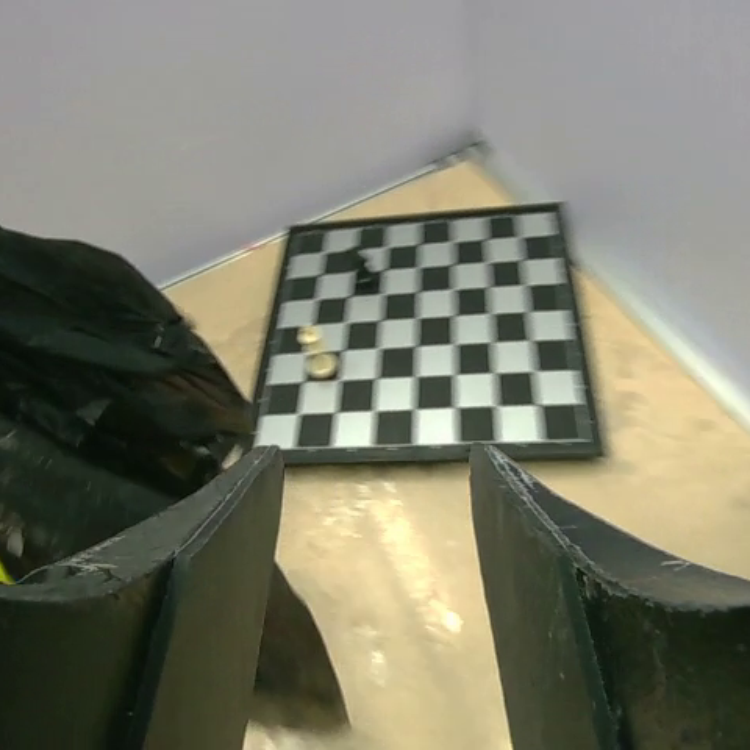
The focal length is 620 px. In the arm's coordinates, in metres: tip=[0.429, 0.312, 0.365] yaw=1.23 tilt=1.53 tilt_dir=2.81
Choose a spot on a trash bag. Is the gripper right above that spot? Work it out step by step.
Trash bag: at (33, 374)
Where the gripper would land: (455, 714)
Offset right in the image ≈ -0.090 m
Offset up in the image ≈ 0.025 m
Image right, in the arm's axes = (cos(yaw), sin(yaw)) = (cos(1.23), sin(1.23)) = (0.334, 0.942)
Image up, in the arm's axes = (-sin(yaw), cos(yaw)) = (-0.942, 0.334)
Move = offset right · image right + offset up · image up = -0.090 · (0.334, 0.942) + 0.025 · (-0.942, 0.334) = (-0.054, -0.076) m
Goal = tip + move = (0.429, 0.312) + (-0.054, -0.076) = (0.375, 0.236) m
Length of the move = √((-0.054)² + (-0.076)²) = 0.093 m
Lined up (within 0.02 m)? 0.093 ≥ 0.02, so no
